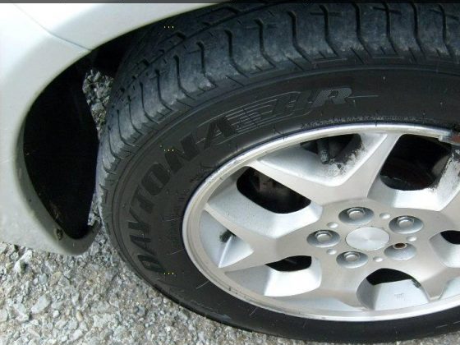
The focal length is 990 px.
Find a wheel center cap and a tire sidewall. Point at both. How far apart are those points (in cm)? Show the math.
Wheel center cap: at (368, 238), depth ≈ 116.0 cm
Tire sidewall: at (370, 98), depth ≈ 99.7 cm
Difference in the image plane ≈ 14.1 cm
Depth difference = 116.0 - 99.7 = 16.3 cm
Straight-line distance = sqrt(difference in the image plane^2 + depth difference^2) = sqrt(14.1^2 + 16.3^2) = 21.6 cm
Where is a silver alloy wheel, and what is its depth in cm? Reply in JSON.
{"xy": [370, 223], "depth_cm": 113.5}
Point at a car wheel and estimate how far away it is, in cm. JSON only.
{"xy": [365, 162], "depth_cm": 105.6}
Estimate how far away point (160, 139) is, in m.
1.03
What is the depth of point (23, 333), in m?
1.35
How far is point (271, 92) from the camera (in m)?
0.99
